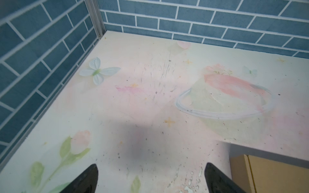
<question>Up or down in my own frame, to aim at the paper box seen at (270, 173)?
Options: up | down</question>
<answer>down</answer>
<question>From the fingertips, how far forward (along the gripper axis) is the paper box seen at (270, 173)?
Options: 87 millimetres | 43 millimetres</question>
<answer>43 millimetres</answer>
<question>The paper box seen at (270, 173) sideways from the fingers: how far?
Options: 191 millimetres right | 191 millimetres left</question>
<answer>191 millimetres right</answer>
